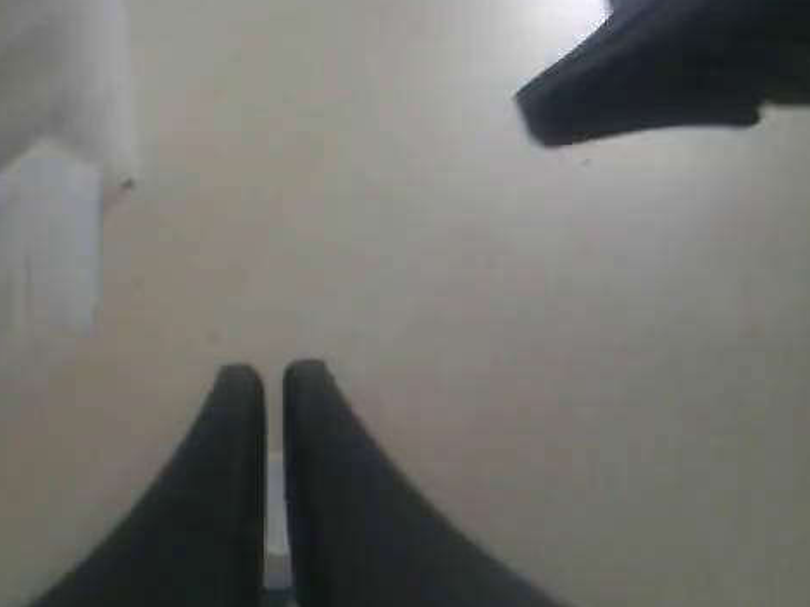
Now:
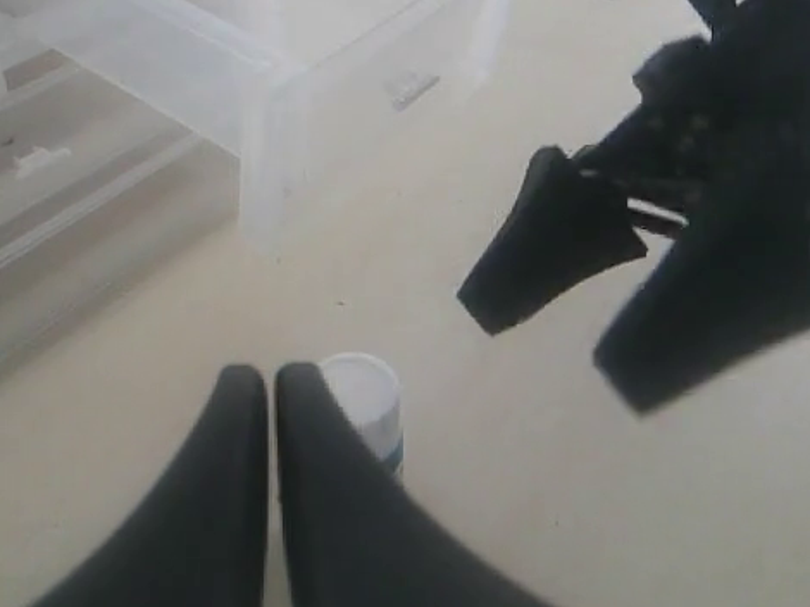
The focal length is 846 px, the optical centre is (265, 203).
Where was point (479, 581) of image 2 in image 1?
on the gripper
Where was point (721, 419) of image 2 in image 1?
[602, 462]
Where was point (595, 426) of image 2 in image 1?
[489, 481]
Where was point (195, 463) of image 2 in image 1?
on the gripper
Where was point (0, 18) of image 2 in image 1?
out of view
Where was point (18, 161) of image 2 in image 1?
out of view
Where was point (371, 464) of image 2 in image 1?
on the gripper
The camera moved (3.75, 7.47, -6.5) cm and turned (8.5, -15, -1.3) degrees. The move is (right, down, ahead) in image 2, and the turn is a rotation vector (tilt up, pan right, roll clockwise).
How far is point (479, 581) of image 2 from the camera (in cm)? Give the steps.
Match in image 1: it moves with the camera, so can't triangulate
Depth: about 6.6 cm
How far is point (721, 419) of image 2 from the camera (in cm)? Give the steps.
Match in image 1: (602, 462)
Lens distortion: small
Without the rotation = (602, 462) rotated by (-8.5, 15, 1.3) degrees = (923, 677)
Parallax in y = 677 - 419 = 258 px
Pixels from centre = 677 - 203 = 474 px
Depth = (focal length * move down - pixels from centre * move ahead) / parallax = (846 * 7.47 - 474 * (-6.5)) / 258 = (6319.62 - (-3081)) / 258 = 9400.62 / 258 = 36.4 cm
